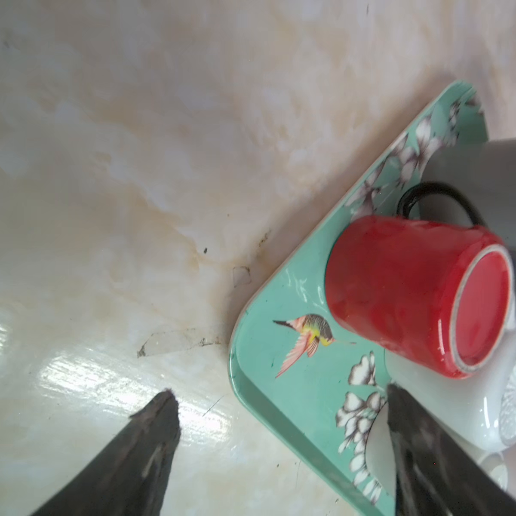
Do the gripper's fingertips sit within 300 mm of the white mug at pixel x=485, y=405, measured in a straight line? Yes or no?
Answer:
yes
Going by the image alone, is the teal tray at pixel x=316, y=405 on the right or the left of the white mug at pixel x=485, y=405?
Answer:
left
